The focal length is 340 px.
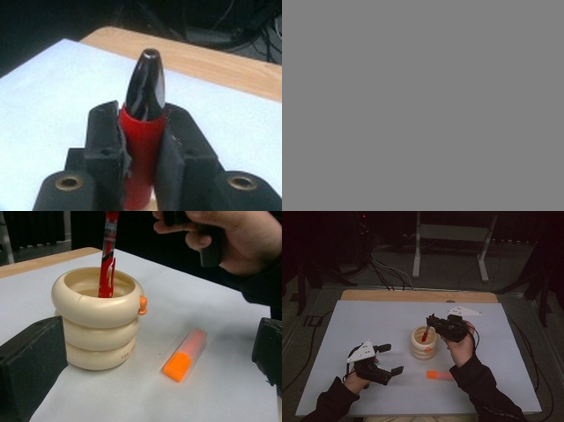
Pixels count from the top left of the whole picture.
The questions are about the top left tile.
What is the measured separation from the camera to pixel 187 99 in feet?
1.330

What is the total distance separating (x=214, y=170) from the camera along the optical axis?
0.260ft

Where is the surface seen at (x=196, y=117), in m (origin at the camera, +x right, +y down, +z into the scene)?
(0.060, 0.014, 0.378)

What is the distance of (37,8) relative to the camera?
1.143 metres

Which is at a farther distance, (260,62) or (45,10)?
(45,10)

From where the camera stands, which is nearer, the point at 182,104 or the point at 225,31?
the point at 182,104

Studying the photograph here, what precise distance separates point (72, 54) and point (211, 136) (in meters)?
0.281

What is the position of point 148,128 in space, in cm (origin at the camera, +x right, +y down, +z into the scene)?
(0.2, 0.6, 9.1)

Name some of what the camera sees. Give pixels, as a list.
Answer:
- black cap (147,88)

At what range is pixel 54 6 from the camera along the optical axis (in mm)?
1202

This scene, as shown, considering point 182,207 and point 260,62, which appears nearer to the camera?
point 182,207

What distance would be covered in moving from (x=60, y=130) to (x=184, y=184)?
32.9 cm

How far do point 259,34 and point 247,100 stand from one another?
1430mm

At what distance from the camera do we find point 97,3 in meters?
1.383

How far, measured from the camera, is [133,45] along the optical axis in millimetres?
566

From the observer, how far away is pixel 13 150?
37.4cm

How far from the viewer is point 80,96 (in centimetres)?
43.9

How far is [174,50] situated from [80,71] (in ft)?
0.502
